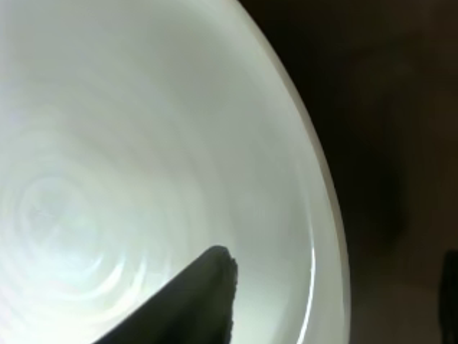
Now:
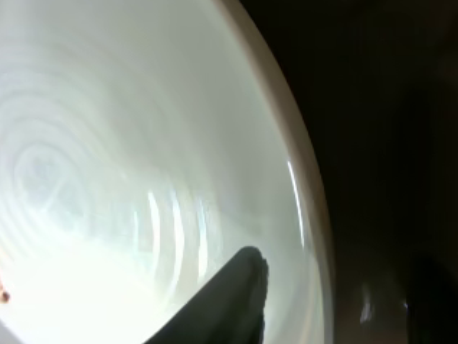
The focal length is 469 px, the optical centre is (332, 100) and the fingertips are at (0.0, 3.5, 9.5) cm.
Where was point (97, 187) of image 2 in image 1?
[108, 213]
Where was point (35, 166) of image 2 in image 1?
[42, 198]
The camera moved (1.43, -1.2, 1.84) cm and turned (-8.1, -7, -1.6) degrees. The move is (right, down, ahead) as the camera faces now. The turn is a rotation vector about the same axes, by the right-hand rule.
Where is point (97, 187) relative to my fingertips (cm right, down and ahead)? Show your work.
Same point in image 1: (108, 213)
Lens distortion: small
With the camera's turn undone = (108, 213) rotated by (8.1, 7, 1.6) degrees = (177, 136)
Disparity in x = 177 − 97 = 80 px
Pixels from centre = 177 − 332 = -155 px
Depth = (focal length × move right − pixels from centre × move ahead) ÷ disparity = (469 × 1.43 − (-155) × 1.84) ÷ 80 = (670.67 − (-285.2)) ÷ 80 = 955.87 ÷ 80 = 11.9 cm
Right of the camera = (x − centre x) × depth ÷ focal length = (97 − 332) × 11.9 ÷ 469 = -6.0 cm
Down from the camera = (y − centre y) × depth ÷ focal length = (187 − 100) × 11.9 ÷ 469 = 2.2 cm
From the fingertips = (right, down, depth) − fingertips = (-6.0, 2.2, 11.9) − (0.0, 3.5, 9.5) = (-6.0, -1.3, 2.4) cm
Between the fingers? no
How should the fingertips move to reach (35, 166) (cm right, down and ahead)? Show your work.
Same point in image 1: (42, 198)
Lens distortion: small
With the camera's turn undone = (42, 198) rotated by (8.1, 7, 1.6) degrees = (119, 120)
Disparity in x = 119 − 35 = 84 px
Pixels from centre = 119 − 332 = -213 px
Depth = (focal length × move right − pixels from centre × move ahead) ÷ disparity = (469 × 1.43 − (-213) × 1.84) ÷ 84 = (670.67 − (-391.92)) ÷ 84 = 1062.59 ÷ 84 = 12.6 cm
Right of the camera = (x − centre x) × depth ÷ focal length = (35 − 332) × 12.6 ÷ 469 = -8.0 cm
Down from the camera = (y − centre y) × depth ÷ focal length = (166 − 100) × 12.6 ÷ 469 = 1.8 cm
From the fingertips = (right, down, depth) − fingertips = (-8.0, 1.8, 12.6) − (0.0, 3.5, 9.5) = (-8.0, -1.7, 3.1) cm
Between the fingers? no
